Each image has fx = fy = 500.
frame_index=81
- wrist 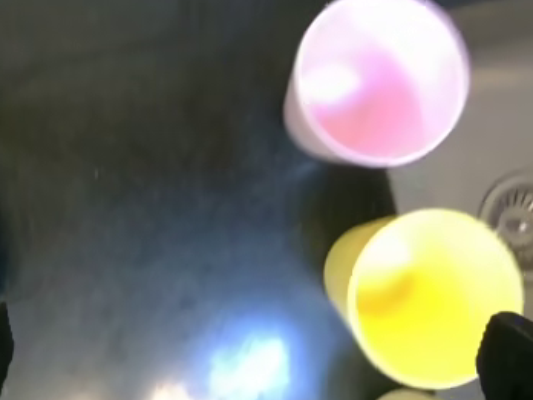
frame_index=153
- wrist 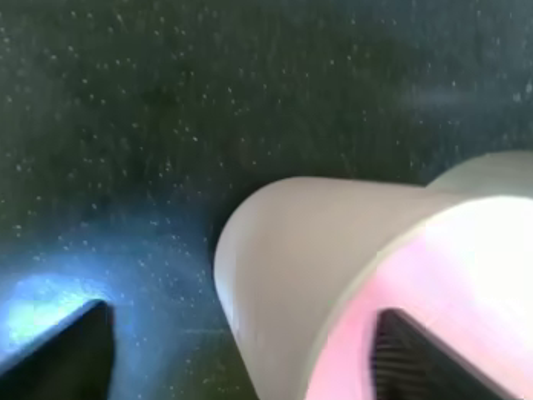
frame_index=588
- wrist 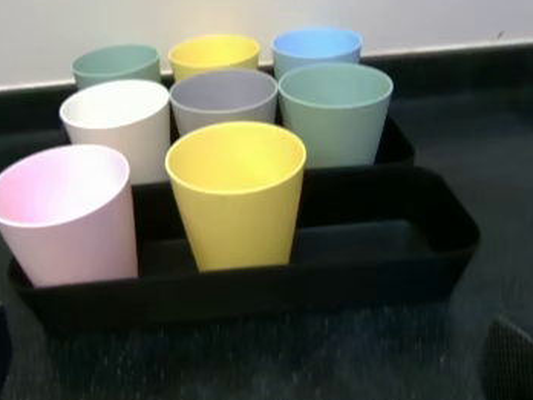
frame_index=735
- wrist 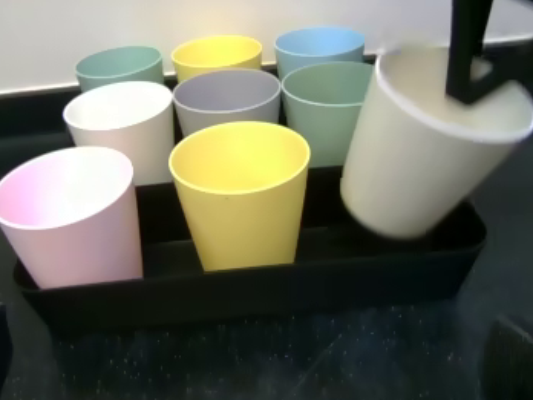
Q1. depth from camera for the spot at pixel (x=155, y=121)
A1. approximately 35.2 centimeters

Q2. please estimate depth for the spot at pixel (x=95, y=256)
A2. approximately 27.6 centimeters

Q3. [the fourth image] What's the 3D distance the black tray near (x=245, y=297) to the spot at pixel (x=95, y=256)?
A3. approximately 9.1 centimeters

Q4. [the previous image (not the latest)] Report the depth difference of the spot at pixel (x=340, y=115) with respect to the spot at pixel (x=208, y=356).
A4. approximately 7.8 centimeters

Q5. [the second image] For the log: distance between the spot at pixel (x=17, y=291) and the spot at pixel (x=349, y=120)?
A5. approximately 12.8 centimeters

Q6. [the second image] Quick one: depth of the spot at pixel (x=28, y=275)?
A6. approximately 14.6 centimeters

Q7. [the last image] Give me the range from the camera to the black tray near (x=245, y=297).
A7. approximately 29.6 centimeters

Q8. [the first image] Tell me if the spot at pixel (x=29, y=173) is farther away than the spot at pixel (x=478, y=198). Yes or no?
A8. no

